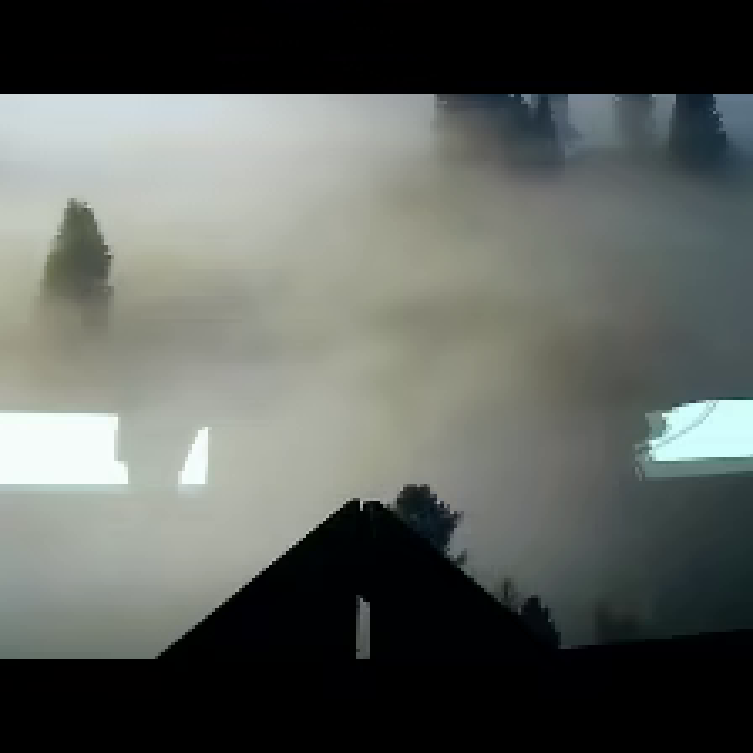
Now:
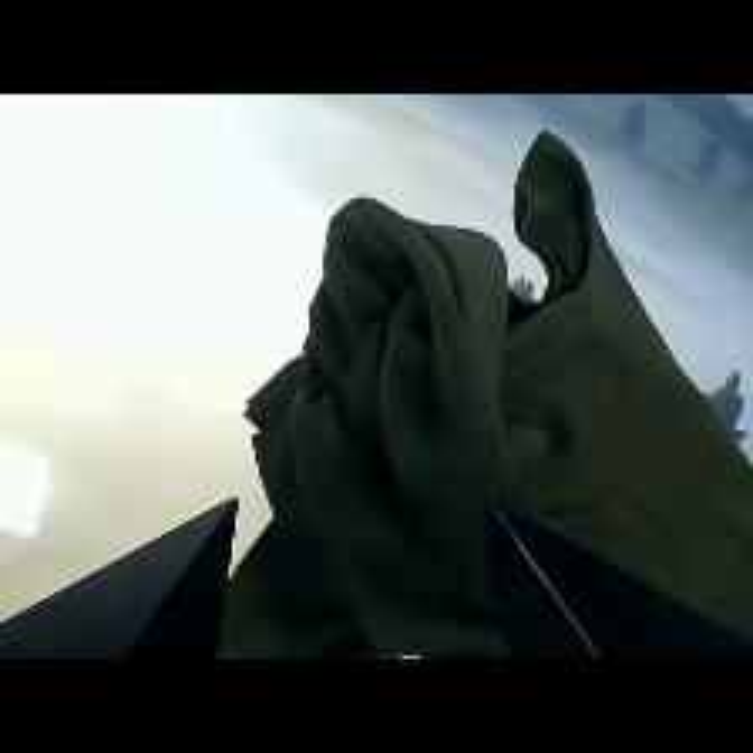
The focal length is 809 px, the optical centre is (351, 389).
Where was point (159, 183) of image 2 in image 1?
out of view
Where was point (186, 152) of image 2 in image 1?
out of view
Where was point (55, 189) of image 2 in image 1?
out of view
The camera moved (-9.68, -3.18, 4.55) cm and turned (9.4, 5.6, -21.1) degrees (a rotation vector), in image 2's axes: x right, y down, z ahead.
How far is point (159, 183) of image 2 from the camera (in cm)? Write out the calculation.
Same point in image 1: out of view, so can't triangulate
Depth ≈ 35.5 cm
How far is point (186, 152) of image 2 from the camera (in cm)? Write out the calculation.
Same point in image 1: out of view, so can't triangulate
Depth ≈ 35.9 cm
